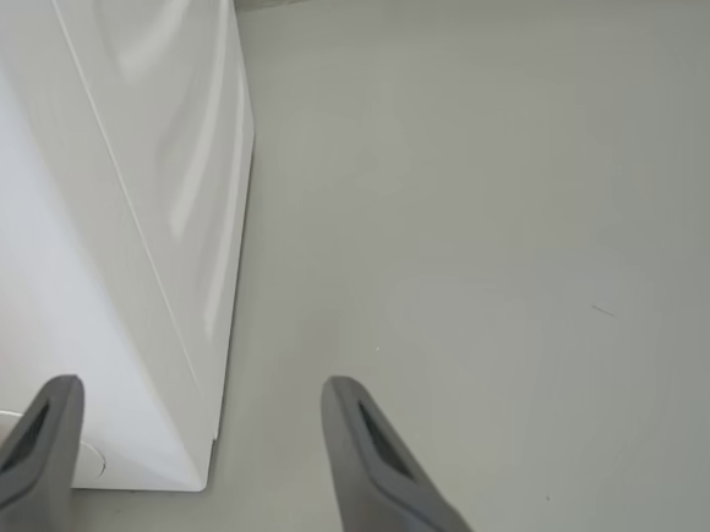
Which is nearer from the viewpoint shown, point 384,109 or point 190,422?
point 190,422

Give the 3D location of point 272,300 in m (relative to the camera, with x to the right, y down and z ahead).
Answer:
(-0.073, 0.030, 0.546)

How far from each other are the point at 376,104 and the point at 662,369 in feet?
1.392

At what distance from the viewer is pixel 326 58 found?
33.59 inches

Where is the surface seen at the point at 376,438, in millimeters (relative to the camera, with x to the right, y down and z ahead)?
(3, 26, 94)

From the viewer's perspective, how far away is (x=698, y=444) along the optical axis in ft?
1.458

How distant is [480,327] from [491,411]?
7.9 centimetres

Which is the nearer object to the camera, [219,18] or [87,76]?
[87,76]

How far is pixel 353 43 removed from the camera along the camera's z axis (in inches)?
34.30

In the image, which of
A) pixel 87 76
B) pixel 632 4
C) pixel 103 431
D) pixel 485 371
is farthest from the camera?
pixel 632 4

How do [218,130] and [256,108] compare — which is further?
[256,108]

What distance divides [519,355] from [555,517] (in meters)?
0.129

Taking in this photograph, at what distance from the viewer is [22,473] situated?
7.2cm

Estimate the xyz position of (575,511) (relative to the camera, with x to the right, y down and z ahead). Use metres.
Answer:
(0.136, 0.155, 0.409)

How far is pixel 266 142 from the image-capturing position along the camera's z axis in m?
0.722

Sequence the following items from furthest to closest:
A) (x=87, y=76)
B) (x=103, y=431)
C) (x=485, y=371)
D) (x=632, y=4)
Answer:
(x=632, y=4)
(x=485, y=371)
(x=103, y=431)
(x=87, y=76)

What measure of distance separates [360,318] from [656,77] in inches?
17.49

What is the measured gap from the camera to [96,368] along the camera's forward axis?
276mm

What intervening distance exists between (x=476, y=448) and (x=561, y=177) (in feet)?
1.008

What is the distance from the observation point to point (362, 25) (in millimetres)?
910

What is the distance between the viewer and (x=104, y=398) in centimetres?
29.7

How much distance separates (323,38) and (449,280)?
1.584 ft

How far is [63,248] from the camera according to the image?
0.219m
